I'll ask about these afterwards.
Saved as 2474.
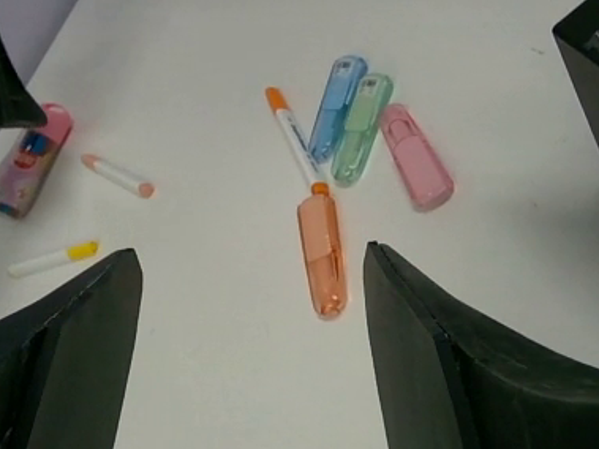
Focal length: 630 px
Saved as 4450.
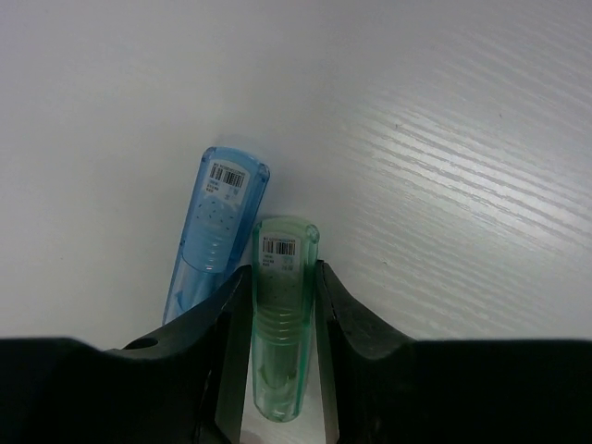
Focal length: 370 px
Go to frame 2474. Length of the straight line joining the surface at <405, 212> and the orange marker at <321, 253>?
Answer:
2.3 inches
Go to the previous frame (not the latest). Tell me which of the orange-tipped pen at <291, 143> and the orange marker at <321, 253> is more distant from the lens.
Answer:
the orange-tipped pen
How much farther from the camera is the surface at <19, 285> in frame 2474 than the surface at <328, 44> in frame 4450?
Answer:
18.0 inches
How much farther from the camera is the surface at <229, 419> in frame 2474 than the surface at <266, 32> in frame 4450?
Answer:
10.4 inches
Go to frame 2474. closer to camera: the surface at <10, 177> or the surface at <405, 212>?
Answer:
the surface at <405, 212>
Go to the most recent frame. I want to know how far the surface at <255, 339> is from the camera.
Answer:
5.6 inches
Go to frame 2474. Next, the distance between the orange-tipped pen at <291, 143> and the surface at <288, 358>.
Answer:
6.3 inches
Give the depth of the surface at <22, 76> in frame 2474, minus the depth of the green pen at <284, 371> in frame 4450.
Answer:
25.9 inches
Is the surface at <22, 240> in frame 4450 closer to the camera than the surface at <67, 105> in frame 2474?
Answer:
yes
